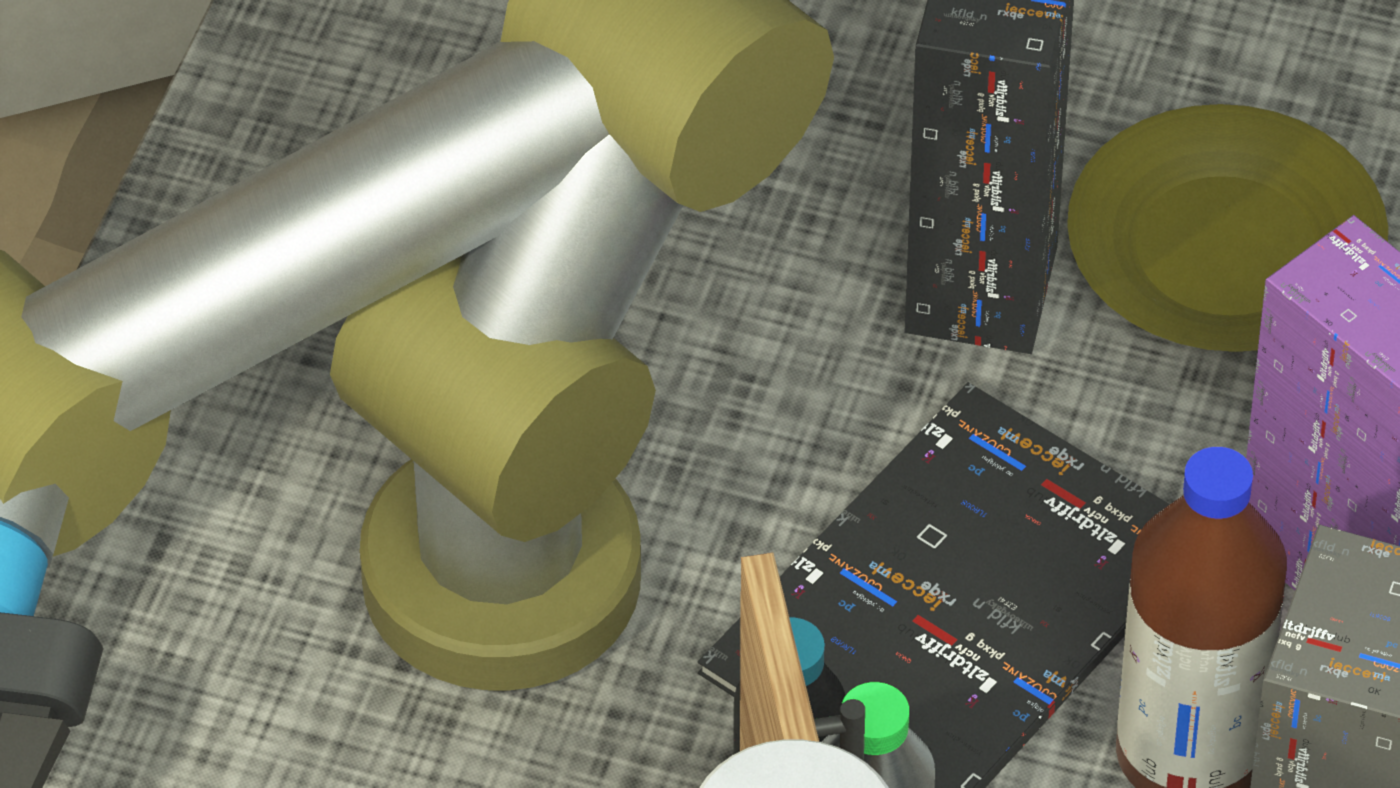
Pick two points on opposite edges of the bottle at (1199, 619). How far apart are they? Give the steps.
Actual span ≈ 6.8 cm
Endpoints: (1127, 612), (1279, 627)
Apparent span = √((1279 − 1127)² + (627 − 612)²) = 153 px
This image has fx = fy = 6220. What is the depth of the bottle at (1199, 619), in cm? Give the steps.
Depth = focal length × actual span ÷ apparent span = 6220 × 6.8 ÷ 153 = 276.4 cm
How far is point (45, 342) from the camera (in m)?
2.816
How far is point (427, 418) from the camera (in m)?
2.815
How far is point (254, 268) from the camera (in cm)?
279.2
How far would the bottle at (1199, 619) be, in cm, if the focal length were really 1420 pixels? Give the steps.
Depth = focal length × actual span ÷ apparent span = 1420 × 6.8 ÷ 153 = 63.1 cm
